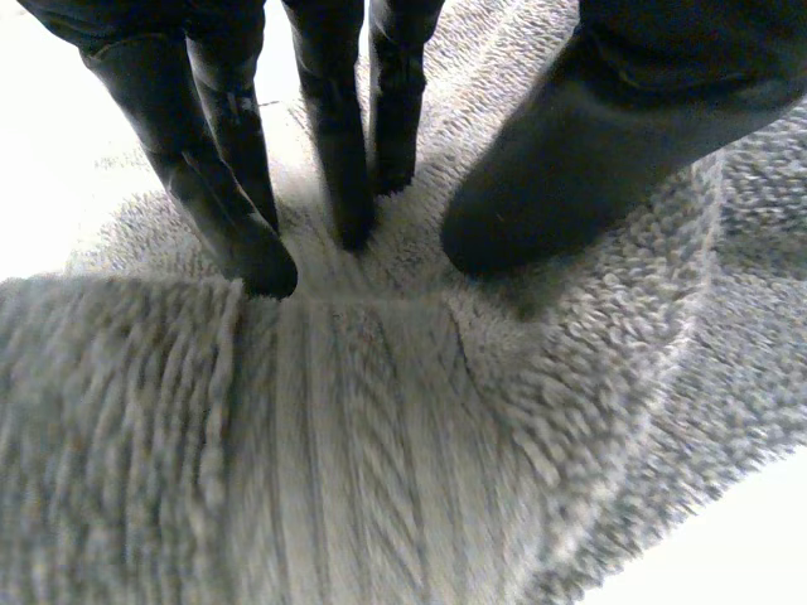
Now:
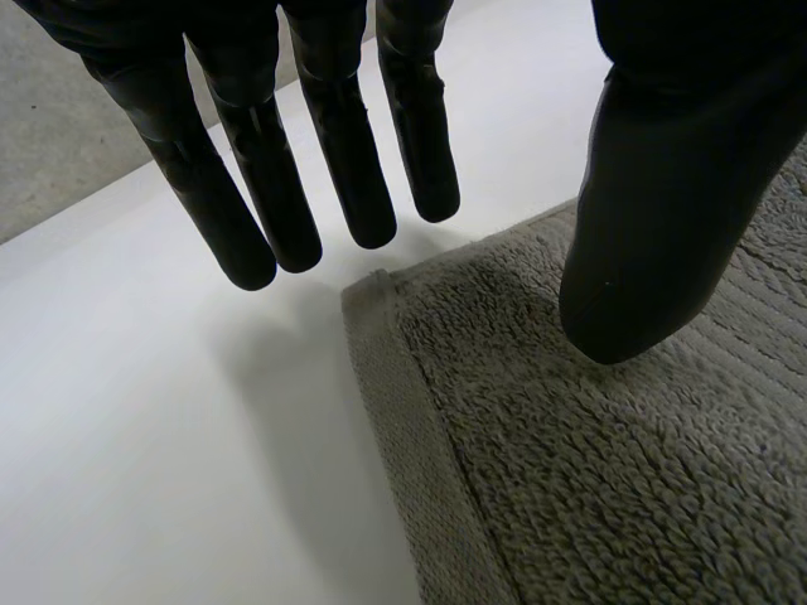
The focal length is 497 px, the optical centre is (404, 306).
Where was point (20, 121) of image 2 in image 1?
out of view
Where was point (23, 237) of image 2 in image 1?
out of view
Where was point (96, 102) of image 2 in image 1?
out of view
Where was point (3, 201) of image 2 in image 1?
out of view
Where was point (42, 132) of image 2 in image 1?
out of view
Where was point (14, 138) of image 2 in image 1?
out of view
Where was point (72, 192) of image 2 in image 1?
out of view
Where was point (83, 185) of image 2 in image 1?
out of view
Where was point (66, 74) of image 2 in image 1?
out of view
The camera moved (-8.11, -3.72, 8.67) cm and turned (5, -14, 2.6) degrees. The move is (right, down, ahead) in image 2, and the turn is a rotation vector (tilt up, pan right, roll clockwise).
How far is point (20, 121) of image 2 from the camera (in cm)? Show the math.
In image 1: out of view, so can't triangulate
Depth ≈ 44.8 cm
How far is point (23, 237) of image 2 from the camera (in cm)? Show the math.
In image 1: out of view, so can't triangulate
Depth ≈ 43.7 cm
